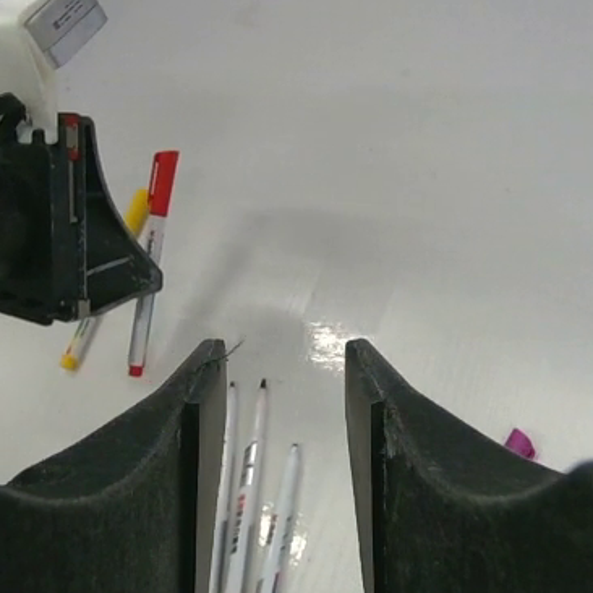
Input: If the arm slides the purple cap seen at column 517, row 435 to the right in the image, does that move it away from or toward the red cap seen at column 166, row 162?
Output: away from
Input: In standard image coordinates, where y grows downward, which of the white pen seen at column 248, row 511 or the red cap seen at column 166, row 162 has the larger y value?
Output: the white pen
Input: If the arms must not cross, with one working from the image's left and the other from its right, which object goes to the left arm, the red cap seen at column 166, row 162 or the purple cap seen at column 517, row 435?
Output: the red cap
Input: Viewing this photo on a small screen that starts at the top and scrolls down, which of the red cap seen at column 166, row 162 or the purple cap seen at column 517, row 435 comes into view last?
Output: the purple cap
